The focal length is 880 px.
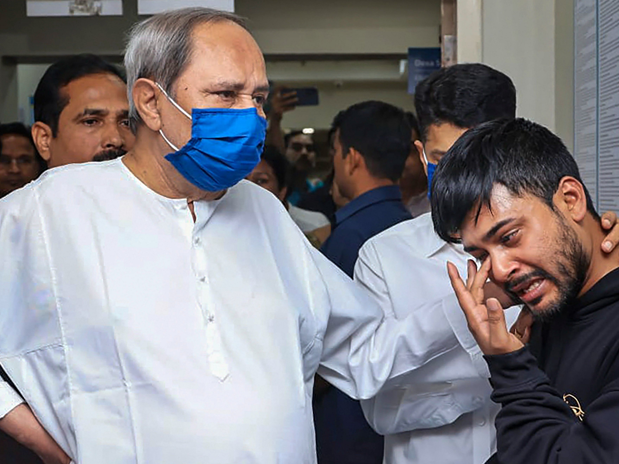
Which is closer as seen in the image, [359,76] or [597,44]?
[597,44]

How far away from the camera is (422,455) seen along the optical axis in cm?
214

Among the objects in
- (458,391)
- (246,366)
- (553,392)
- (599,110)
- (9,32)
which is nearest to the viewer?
(553,392)

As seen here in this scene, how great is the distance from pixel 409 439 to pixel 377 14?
499cm

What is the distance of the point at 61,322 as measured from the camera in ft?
5.45

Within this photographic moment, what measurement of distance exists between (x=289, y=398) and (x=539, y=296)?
53cm

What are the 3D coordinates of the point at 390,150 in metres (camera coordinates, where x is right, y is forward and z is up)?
(0.28, 3.13, 0.29)

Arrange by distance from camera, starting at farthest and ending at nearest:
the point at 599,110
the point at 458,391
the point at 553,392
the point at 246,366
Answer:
the point at 599,110 > the point at 458,391 > the point at 246,366 > the point at 553,392

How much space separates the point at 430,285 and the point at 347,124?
120 cm

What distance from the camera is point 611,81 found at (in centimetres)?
243

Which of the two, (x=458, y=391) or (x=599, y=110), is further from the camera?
(x=599, y=110)

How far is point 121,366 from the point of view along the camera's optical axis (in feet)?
5.33

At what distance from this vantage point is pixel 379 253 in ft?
7.27

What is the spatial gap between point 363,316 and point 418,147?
0.49 m

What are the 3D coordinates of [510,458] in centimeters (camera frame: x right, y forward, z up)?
(31, 139, -35)

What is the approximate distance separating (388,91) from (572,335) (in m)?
9.60

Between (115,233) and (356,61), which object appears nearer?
(115,233)

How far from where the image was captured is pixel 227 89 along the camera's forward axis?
170 centimetres

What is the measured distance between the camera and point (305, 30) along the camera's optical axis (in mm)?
6692

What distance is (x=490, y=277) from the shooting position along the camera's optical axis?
1537 millimetres

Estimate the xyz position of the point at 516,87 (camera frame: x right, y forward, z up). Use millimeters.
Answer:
(756, 3252, 528)

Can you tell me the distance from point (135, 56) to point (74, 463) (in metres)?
0.81

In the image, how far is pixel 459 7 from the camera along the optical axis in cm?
324
